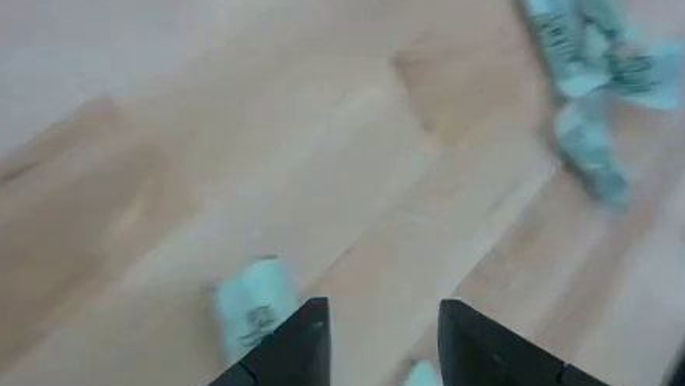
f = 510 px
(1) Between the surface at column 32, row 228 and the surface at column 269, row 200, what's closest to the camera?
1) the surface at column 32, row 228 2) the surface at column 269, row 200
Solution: 1
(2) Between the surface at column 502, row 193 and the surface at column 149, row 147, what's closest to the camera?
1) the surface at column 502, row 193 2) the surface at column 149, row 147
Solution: 2
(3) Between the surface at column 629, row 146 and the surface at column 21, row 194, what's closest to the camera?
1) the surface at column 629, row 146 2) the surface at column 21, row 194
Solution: 2
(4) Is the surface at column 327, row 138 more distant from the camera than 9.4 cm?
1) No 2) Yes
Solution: 2
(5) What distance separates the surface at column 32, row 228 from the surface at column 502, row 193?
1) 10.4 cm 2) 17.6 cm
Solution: 2
